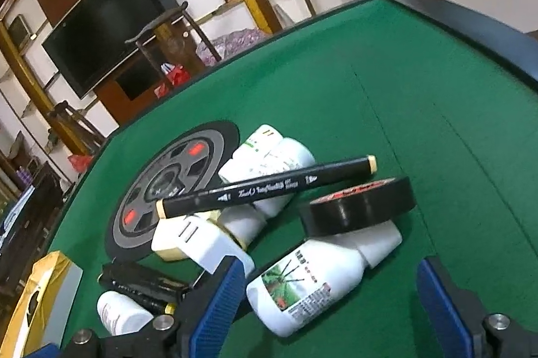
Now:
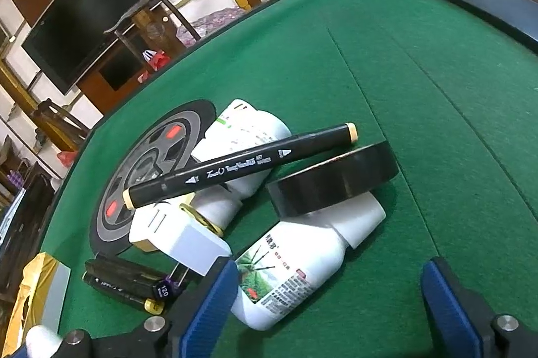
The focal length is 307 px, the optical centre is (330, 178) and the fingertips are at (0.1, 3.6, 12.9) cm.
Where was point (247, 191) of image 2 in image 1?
[272, 212]
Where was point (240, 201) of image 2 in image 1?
[264, 220]
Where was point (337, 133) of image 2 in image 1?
[359, 164]
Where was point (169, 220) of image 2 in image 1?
[201, 232]
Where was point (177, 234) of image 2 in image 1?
[208, 246]
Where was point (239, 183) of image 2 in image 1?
[265, 204]
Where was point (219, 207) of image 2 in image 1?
[245, 224]
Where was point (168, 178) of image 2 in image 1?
[201, 193]
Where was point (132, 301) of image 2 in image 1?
[151, 305]
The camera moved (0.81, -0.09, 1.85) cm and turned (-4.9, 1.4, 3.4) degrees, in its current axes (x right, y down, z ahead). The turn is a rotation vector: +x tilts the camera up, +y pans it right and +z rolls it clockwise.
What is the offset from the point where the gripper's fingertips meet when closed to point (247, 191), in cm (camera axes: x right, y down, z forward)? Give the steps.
In image 1: (272, 212)
Lens distortion: small
Without the rotation = (272, 212) rotated by (4.9, -1.4, -3.4) degrees = (266, 189)
Shift in x = 266 - 247 = 19 px
Pixels from centre = 266 - 330 = -64 px
Depth = (focal length · move right - pixels from centre · move ahead) / shift = (307 · 0.81 - (-64) · 1.85) / 19 = (248.67 - (-118.4)) / 19 = 367.07 / 19 = 19.3 cm
Right of the camera = (x - centre x) · depth / focal length = (247 - 330) · 19.3 / 307 = -5.2 cm
Down from the camera = (y - centre y) · depth / focal length = (191 - 178) · 19.3 / 307 = 0.8 cm
Offset = (right, down, depth) - fingertips = (-5.2, 0.8, 19.3) - (0.1, 3.6, 12.9) = (-5.3, -2.8, 6.4) cm
Between the fingers? no
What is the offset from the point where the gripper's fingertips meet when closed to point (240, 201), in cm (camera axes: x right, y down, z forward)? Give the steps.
In image 1: (264, 220)
Lens distortion: too large to triangulate
Depth by eye ≈ 19.1 cm
Right of the camera ≈ -5.8 cm
Down from the camera ≈ 1.5 cm
Offset = (right, down, depth) - fingertips = (-5.8, 1.5, 19.1) - (0.1, 3.6, 12.9) = (-5.9, -2.1, 6.2) cm
Between the fingers? no
